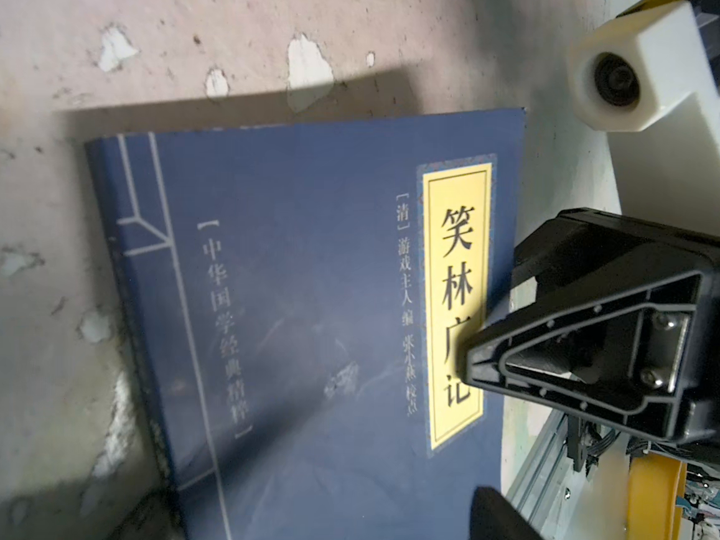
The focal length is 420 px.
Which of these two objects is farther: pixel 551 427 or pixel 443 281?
pixel 551 427

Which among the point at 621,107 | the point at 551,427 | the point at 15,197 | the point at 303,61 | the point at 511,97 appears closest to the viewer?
the point at 15,197

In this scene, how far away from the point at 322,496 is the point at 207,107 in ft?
0.317

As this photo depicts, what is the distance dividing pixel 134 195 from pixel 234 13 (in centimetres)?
5.4

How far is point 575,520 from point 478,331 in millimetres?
436

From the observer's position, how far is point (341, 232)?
4.14 inches

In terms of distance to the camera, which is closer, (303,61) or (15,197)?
(15,197)

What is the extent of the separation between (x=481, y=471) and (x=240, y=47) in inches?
6.22

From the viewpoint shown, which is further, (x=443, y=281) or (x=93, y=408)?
(x=443, y=281)

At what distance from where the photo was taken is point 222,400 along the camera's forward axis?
0.087 metres

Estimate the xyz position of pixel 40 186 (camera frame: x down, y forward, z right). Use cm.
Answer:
(-1.4, 7.0, -5.8)

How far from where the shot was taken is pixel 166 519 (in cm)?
8.5

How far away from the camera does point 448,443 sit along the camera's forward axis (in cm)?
14.9

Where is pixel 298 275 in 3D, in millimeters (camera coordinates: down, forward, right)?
(1, 98, -15)

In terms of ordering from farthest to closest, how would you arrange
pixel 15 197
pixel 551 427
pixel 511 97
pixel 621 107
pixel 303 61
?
pixel 551 427 → pixel 511 97 → pixel 621 107 → pixel 303 61 → pixel 15 197

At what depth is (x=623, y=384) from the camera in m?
0.151

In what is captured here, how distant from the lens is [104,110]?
77 mm

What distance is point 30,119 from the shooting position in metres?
0.068

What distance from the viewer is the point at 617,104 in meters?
0.142

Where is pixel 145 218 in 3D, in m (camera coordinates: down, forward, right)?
(-0.009, 0.072, -0.039)

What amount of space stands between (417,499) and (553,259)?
0.105 m

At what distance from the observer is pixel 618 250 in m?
0.170

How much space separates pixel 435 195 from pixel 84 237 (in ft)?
0.299
